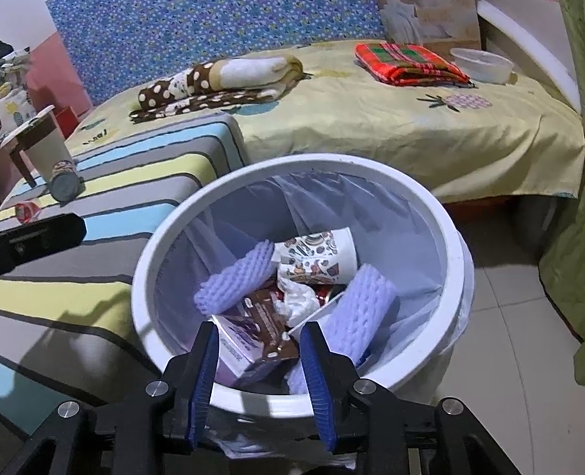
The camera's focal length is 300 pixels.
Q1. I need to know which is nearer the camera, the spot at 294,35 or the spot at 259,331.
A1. The spot at 259,331

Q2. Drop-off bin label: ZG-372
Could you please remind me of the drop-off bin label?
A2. ZG-372

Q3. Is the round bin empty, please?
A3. No, it has items inside.

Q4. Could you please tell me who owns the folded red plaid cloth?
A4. I can't tell who owns it from the photo.

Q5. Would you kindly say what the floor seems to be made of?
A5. It looks like tile.

